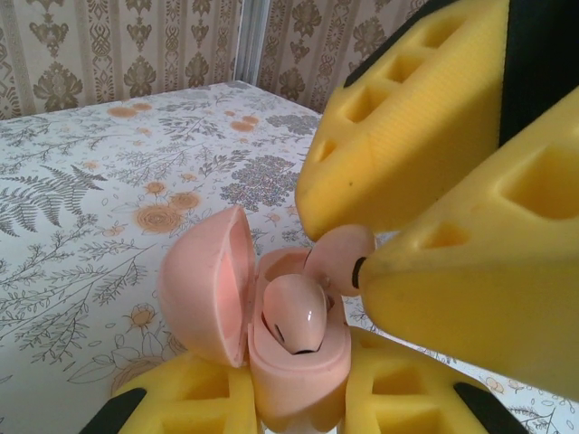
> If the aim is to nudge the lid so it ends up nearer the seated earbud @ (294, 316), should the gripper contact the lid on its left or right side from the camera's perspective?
Left.
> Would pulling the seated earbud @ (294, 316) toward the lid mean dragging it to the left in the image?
Yes.
